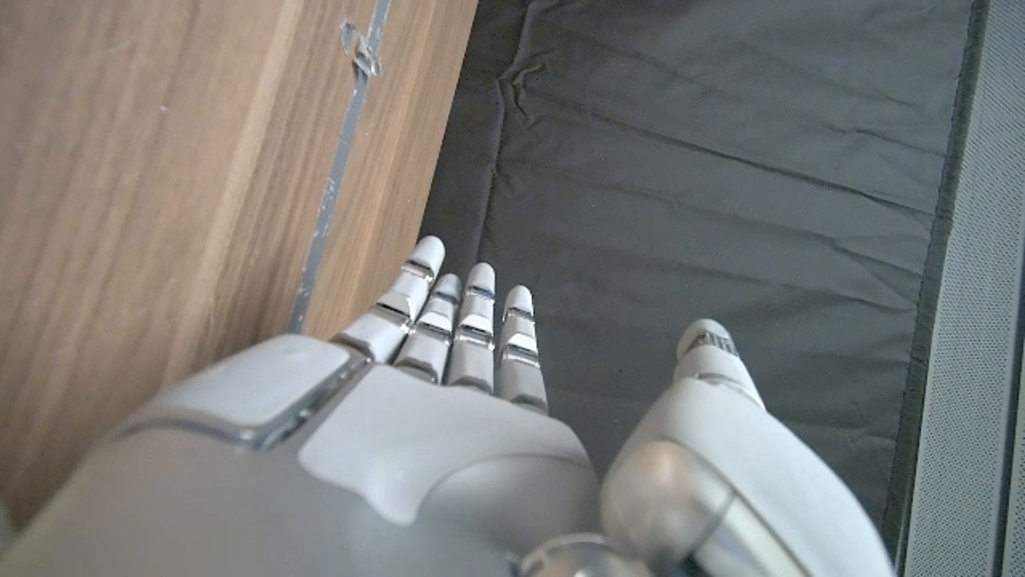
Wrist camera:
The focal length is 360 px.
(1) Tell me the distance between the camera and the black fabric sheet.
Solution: 57.3 centimeters
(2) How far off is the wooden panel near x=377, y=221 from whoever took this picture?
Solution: 32.1 centimeters
